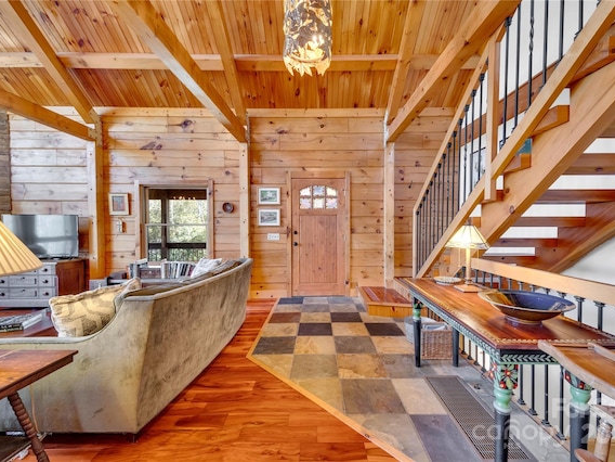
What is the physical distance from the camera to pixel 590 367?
2.59 feet

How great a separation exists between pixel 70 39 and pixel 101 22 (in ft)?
1.83

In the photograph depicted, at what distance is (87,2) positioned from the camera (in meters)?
3.28

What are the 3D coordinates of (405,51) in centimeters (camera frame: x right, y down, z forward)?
(114, -207, 311)

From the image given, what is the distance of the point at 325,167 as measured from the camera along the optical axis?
4.42 m

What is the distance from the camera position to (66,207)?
449 cm

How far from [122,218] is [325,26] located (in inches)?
167

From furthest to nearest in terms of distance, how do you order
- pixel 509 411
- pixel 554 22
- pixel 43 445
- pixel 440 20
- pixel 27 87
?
pixel 27 87 > pixel 440 20 > pixel 554 22 > pixel 43 445 > pixel 509 411

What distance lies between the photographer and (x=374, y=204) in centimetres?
444

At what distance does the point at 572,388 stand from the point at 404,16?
3900 millimetres

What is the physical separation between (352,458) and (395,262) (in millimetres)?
3321

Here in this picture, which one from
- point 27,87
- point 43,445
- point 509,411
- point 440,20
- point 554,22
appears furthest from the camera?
point 27,87

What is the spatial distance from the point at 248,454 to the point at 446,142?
9.79ft

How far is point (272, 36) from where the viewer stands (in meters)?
3.49

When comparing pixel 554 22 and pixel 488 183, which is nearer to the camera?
pixel 488 183

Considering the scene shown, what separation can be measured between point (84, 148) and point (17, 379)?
4531 millimetres

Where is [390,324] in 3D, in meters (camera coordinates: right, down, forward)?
(1.00, 1.12, 3.23)

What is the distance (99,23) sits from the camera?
11.4 feet

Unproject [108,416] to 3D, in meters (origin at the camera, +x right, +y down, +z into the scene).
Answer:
(-1.10, 1.03, 1.56)

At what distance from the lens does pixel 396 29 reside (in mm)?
3375

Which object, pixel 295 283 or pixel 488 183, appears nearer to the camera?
pixel 488 183

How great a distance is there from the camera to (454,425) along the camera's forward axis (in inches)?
63.9

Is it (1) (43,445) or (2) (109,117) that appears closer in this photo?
(1) (43,445)
